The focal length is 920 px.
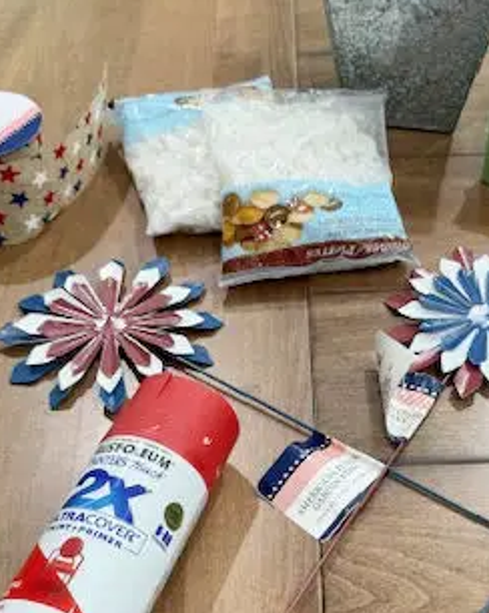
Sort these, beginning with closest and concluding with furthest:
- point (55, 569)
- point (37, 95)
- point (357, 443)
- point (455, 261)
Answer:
point (55, 569) → point (357, 443) → point (455, 261) → point (37, 95)

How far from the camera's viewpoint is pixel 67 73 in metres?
1.00

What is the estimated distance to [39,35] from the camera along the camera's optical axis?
1057 mm

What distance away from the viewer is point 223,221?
2.52ft

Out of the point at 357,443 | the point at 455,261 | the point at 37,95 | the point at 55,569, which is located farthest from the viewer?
the point at 37,95

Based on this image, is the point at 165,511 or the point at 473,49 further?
the point at 473,49

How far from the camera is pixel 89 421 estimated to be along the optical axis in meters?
0.65

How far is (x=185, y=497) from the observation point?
0.54m

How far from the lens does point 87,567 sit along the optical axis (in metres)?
0.49

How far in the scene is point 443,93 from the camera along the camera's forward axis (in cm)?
86

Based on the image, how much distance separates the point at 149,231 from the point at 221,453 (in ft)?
0.92

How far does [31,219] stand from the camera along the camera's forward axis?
2.61 ft

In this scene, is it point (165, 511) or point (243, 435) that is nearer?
point (165, 511)

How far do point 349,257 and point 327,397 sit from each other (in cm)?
14

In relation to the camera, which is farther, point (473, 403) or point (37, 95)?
point (37, 95)

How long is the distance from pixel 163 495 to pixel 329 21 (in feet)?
1.62

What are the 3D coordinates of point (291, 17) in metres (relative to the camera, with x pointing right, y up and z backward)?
(0.05, 0.32, -1.08)

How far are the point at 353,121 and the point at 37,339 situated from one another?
0.35 metres

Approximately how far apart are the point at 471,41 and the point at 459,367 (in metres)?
0.32

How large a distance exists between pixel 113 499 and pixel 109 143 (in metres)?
0.46

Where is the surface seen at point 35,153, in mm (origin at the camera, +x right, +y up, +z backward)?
(-164, 119, -768)

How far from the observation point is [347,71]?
2.89 ft

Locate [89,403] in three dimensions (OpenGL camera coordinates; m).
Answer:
(-0.11, -0.07, -0.66)
